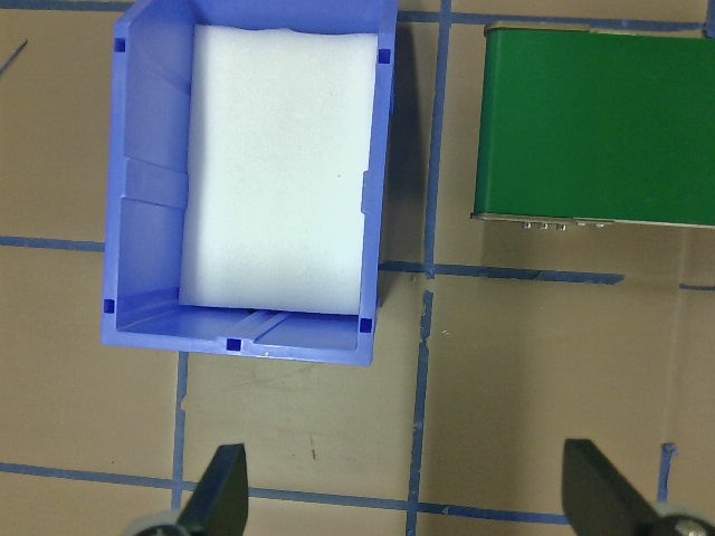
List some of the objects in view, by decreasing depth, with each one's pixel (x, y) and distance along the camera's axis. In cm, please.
1. white foam sheet: [280, 123], 47.2 cm
2. green metal box: [580, 126], 41.6 cm
3. blue plastic bin: [152, 65], 40.8 cm

